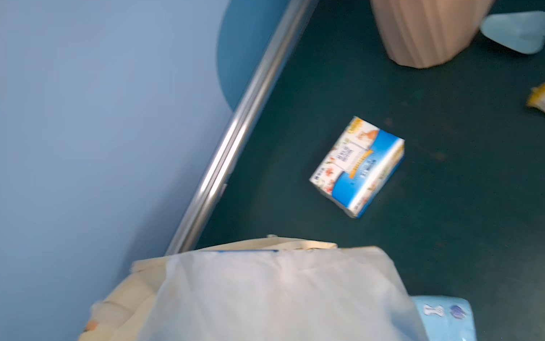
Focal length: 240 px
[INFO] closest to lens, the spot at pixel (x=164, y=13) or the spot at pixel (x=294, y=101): The spot at pixel (x=164, y=13)
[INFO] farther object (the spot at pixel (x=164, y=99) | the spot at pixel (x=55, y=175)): The spot at pixel (x=164, y=99)
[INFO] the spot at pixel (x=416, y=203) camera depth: 38cm
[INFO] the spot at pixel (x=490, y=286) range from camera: 31cm
